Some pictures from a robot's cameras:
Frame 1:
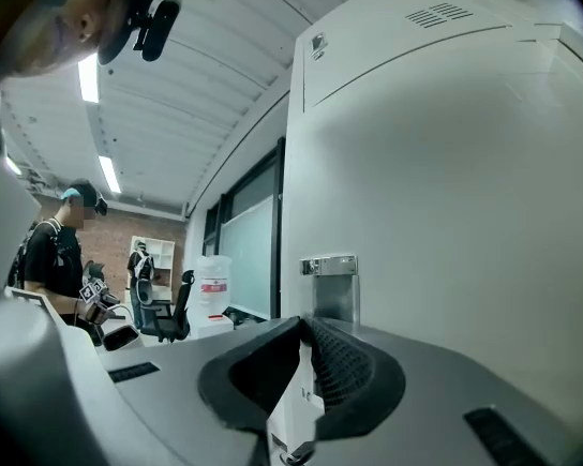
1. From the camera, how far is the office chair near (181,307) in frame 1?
about 175.0 cm
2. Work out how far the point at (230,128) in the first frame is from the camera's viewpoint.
about 183.6 cm
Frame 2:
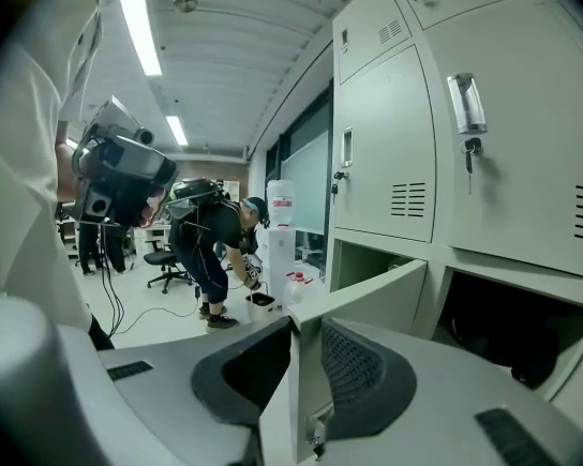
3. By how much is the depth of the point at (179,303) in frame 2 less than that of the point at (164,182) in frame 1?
126.4 cm
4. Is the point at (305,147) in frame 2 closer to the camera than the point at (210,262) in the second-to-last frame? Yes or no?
no
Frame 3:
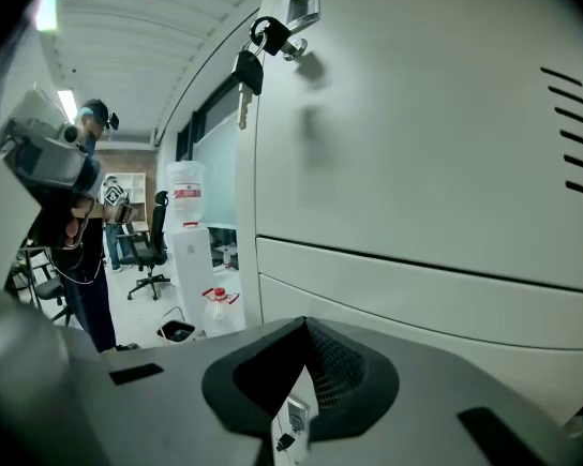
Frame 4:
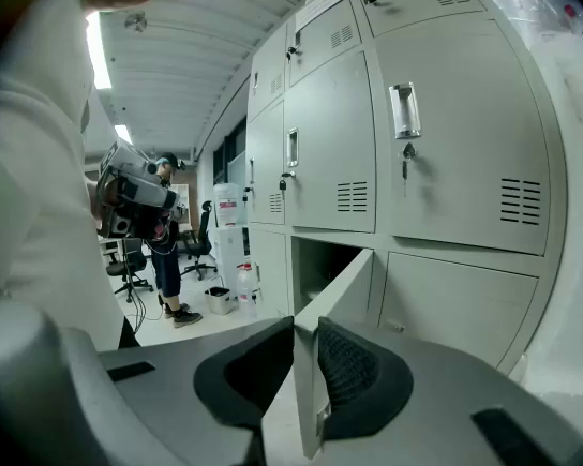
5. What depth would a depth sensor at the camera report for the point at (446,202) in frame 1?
about 7.1 cm
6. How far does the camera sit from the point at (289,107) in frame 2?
about 223.5 cm
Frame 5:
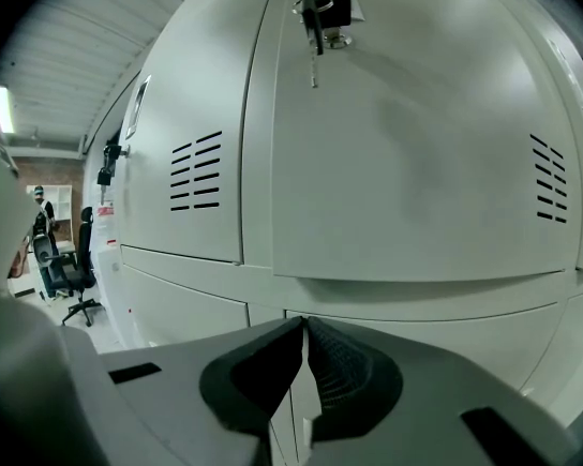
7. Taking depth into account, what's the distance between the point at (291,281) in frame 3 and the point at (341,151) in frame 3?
about 8.8 cm
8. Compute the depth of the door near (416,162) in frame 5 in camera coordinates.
about 6.0 cm
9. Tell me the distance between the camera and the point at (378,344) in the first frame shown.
about 5.9 cm
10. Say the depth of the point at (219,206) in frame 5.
about 11.5 cm
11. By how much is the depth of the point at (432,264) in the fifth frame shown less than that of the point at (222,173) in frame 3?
168.0 cm
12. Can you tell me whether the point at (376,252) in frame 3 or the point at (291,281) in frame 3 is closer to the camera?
the point at (376,252) in frame 3
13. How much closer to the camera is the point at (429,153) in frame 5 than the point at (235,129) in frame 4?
279.4 cm
